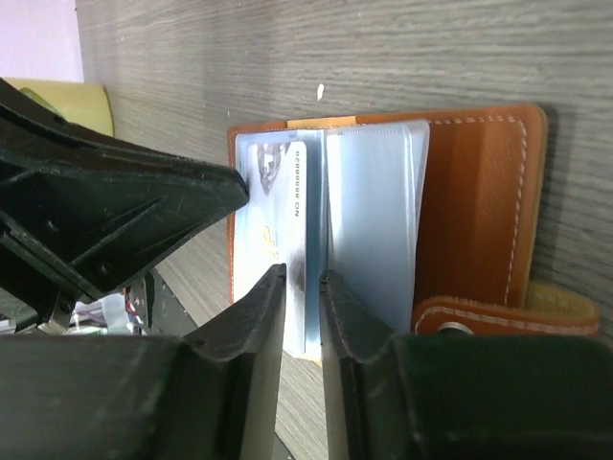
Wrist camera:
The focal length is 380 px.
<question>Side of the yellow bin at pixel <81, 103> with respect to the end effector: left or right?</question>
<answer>Looks like left.</answer>
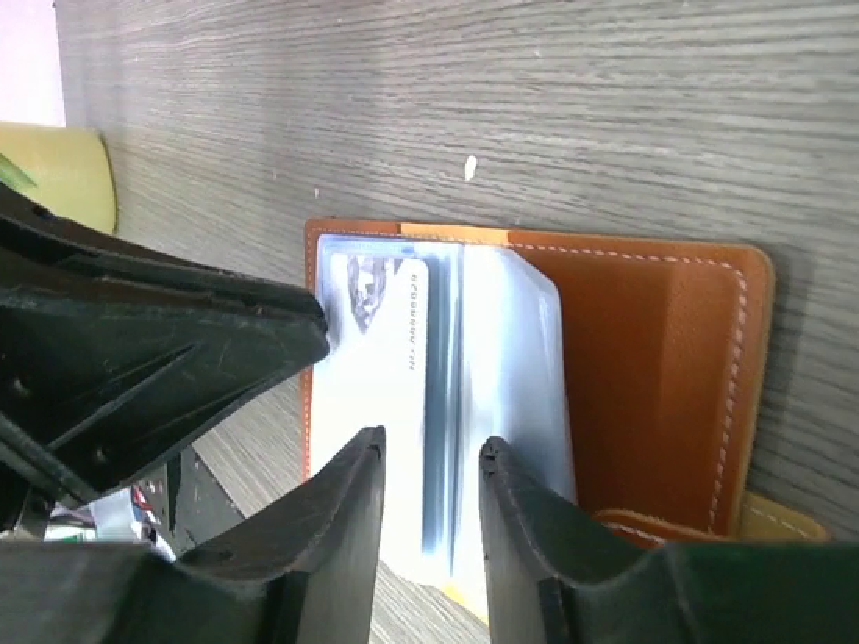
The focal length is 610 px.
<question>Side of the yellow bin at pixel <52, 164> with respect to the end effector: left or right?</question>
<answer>Looks like left.</answer>
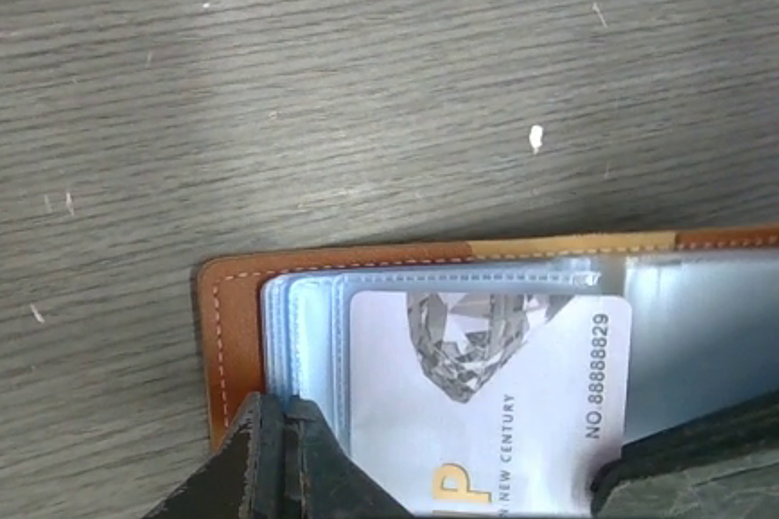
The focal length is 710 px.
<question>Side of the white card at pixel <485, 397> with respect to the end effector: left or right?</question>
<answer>Looks like right.</answer>
